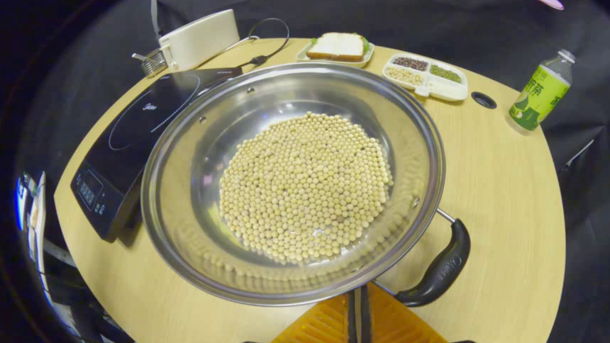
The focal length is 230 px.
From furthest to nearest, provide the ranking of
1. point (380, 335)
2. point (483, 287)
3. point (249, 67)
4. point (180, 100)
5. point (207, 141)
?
1. point (249, 67)
2. point (180, 100)
3. point (207, 141)
4. point (483, 287)
5. point (380, 335)

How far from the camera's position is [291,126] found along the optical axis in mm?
254

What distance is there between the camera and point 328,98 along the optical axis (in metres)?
0.247

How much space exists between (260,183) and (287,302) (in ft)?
0.466

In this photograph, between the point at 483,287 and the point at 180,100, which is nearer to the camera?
the point at 483,287

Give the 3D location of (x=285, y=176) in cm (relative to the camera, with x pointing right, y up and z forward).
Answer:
(-1.9, -0.5, 22.6)

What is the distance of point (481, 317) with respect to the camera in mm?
125

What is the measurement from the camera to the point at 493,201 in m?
0.203

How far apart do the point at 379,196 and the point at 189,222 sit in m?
0.177

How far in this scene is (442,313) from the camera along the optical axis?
142 mm

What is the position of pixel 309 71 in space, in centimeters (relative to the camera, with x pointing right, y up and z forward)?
(-0.1, 12.7, 23.3)

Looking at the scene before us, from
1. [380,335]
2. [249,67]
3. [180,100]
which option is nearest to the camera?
[380,335]

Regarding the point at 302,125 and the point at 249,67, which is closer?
the point at 302,125

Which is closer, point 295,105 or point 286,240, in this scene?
point 286,240

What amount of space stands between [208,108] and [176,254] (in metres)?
0.171

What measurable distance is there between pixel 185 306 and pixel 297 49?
0.605m

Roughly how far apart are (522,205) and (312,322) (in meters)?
0.296

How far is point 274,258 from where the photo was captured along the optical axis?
7.09 inches

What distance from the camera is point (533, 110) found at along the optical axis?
220 millimetres

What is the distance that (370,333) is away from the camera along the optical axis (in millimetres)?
73

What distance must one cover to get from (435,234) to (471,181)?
3.88 inches

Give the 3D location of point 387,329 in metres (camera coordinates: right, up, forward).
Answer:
(0.034, -0.082, 0.075)

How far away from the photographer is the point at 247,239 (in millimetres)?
192
